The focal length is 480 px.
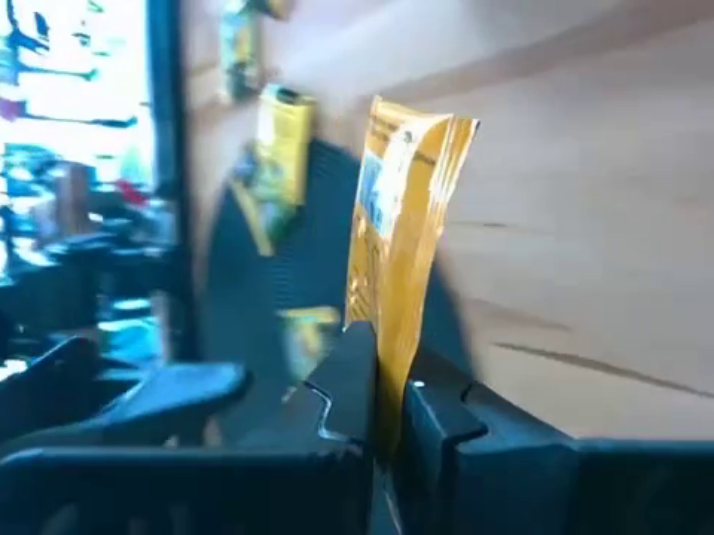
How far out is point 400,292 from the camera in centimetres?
8.2

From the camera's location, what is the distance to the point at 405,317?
0.268 feet

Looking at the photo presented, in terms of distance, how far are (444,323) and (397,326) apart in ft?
0.57

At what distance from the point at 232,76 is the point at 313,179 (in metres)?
0.16

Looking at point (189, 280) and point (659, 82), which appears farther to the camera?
point (189, 280)

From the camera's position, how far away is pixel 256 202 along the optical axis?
1.301 feet

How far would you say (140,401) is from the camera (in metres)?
0.13

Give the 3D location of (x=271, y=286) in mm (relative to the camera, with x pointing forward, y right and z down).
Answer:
(397, -71, 15)

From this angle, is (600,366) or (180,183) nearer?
(600,366)

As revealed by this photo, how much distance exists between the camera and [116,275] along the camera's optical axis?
0.50 m

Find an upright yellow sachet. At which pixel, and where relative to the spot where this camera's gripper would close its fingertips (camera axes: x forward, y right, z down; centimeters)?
[399, 240], offset (-2.9, 0.1, -2.3)

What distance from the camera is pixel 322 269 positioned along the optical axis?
0.34 meters

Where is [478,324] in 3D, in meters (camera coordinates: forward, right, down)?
(0.236, 0.058, 0.028)

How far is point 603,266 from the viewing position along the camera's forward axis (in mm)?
187

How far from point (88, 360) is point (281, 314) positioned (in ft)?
0.75

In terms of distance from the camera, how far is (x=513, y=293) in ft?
0.72

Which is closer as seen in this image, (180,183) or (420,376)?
(420,376)

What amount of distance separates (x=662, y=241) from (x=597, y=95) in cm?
5.9
